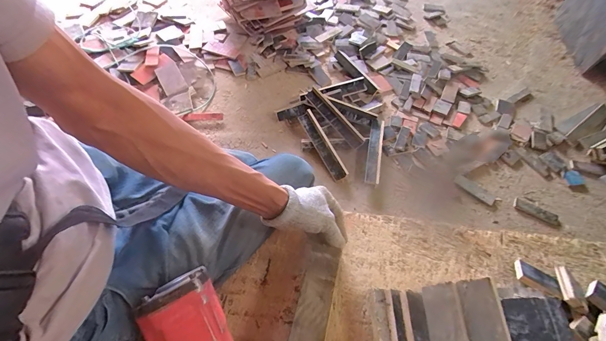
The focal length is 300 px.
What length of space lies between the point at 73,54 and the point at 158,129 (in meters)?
0.103

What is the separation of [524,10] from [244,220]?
252.9 centimetres

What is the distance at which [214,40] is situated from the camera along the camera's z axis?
2.039 m

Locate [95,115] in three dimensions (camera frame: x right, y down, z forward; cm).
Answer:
(-21.6, -5.7, 30.9)

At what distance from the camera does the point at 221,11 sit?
2392 mm

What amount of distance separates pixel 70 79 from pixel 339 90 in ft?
5.101

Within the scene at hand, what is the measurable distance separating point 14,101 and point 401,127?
1.561 metres

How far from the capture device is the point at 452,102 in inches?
65.47

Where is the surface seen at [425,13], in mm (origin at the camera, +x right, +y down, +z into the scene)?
(895, -1153, 2181)

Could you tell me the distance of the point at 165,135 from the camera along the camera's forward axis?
1.141 ft

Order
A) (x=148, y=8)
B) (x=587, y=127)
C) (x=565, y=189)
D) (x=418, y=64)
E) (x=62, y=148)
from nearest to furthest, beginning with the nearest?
(x=62, y=148), (x=565, y=189), (x=587, y=127), (x=418, y=64), (x=148, y=8)

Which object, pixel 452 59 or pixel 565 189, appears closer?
pixel 565 189

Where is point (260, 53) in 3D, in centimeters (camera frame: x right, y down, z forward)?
(-29.2, -79.7, 202.8)

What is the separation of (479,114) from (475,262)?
1.350 meters

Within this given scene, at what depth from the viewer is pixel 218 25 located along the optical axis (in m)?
2.142

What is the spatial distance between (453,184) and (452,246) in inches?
36.93

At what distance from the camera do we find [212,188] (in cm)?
39.1

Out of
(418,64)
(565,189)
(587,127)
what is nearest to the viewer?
(565,189)

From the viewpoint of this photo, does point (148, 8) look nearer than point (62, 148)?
No

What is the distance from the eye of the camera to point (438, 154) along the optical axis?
59.04 inches

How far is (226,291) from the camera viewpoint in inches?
19.59

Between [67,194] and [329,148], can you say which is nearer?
[67,194]

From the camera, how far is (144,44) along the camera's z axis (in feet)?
6.406
